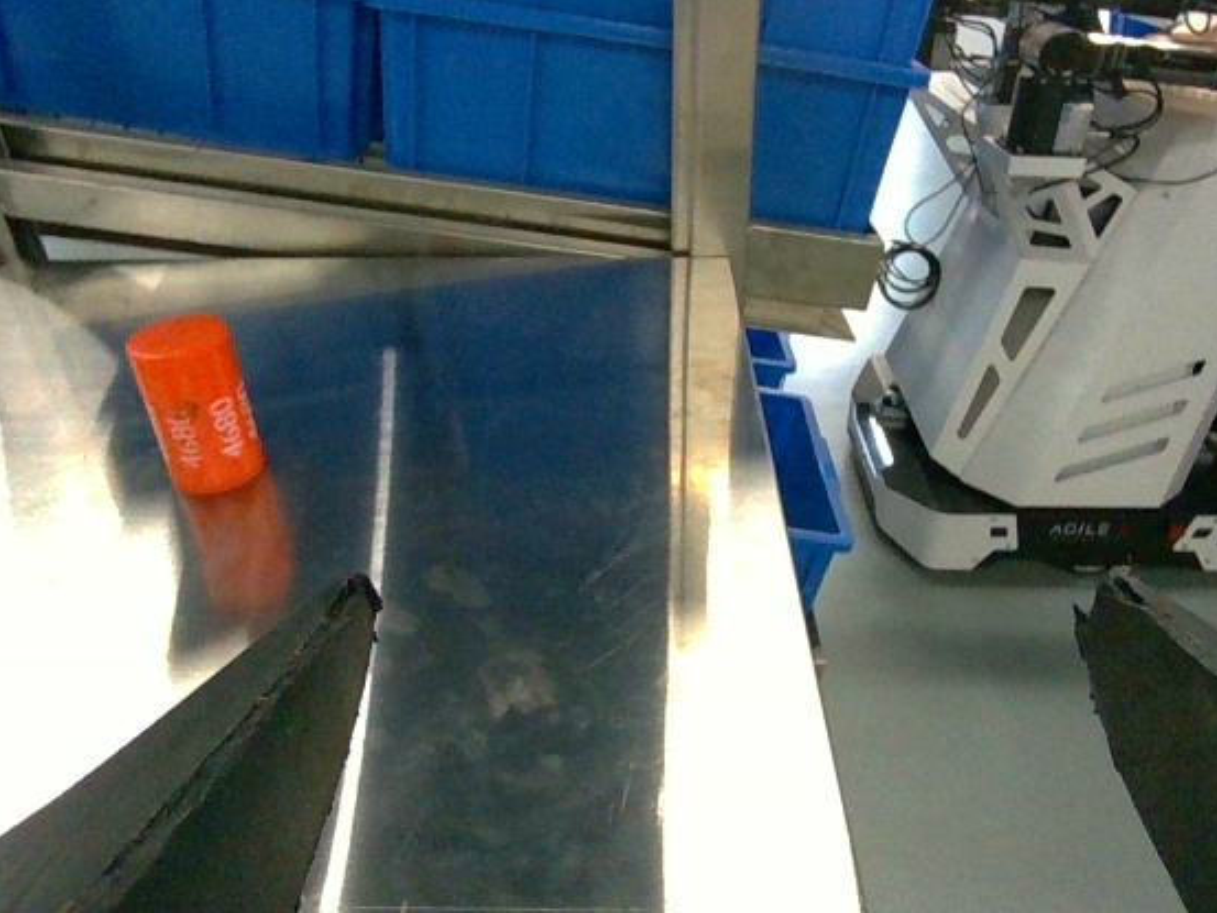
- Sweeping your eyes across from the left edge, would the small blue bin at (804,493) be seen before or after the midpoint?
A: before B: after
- B
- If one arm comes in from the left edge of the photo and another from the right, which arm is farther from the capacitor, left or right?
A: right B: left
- A
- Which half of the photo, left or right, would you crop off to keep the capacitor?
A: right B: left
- A
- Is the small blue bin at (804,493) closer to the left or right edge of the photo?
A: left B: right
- B
